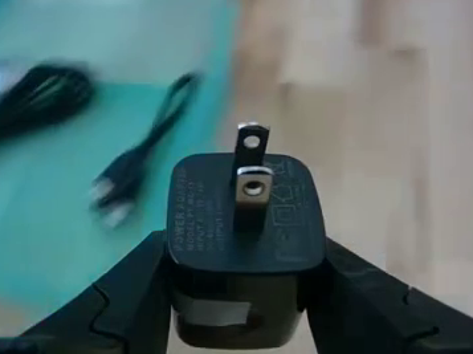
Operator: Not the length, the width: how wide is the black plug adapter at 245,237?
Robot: I'd put it at 3.2 cm.
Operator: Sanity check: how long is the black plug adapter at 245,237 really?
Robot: Looks like 5.3 cm.
